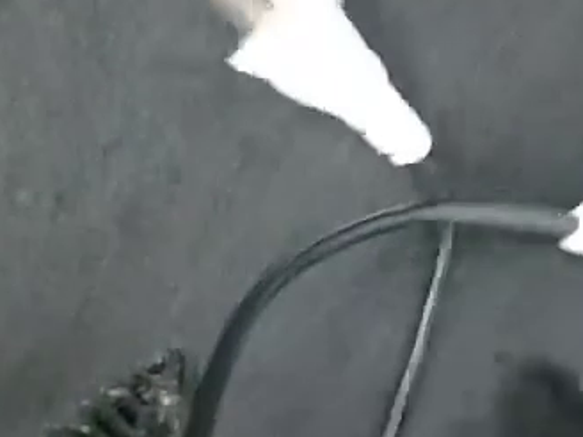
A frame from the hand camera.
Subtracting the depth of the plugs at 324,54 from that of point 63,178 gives 2.8 centimetres.
